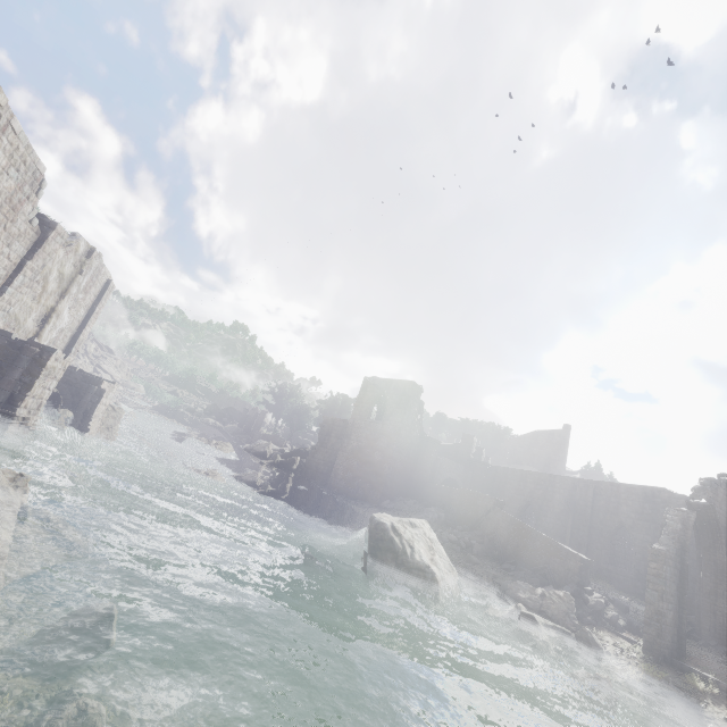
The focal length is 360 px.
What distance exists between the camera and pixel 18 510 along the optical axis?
7.68 metres

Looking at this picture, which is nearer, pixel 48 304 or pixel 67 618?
pixel 67 618

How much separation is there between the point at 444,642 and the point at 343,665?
5.34 metres

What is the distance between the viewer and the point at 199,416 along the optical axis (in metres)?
67.3

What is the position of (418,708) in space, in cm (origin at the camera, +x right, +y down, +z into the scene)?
(135, 848, 894)

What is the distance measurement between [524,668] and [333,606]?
252 inches

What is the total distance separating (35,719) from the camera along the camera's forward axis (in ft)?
14.6

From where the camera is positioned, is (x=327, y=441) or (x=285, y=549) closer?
(x=285, y=549)

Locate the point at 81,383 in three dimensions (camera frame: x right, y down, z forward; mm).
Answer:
(-18431, 1298, 23734)

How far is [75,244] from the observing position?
20.0 m

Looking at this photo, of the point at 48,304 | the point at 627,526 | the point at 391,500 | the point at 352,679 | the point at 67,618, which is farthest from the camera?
the point at 391,500

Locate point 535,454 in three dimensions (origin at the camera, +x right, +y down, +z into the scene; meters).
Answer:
(31.10, 16.52, 65.69)

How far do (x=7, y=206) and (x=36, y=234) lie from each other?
2455 millimetres

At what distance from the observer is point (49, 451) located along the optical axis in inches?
617

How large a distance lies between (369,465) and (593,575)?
17.6 metres

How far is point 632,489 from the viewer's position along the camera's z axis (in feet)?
85.3

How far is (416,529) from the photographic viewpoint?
16734mm

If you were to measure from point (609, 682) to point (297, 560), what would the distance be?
389 inches

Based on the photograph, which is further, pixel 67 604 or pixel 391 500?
pixel 391 500

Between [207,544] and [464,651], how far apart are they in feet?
33.5

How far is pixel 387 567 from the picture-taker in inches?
550

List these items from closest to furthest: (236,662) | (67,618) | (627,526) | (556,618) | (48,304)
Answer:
(67,618) < (236,662) < (556,618) < (48,304) < (627,526)

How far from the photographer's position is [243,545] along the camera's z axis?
631 inches
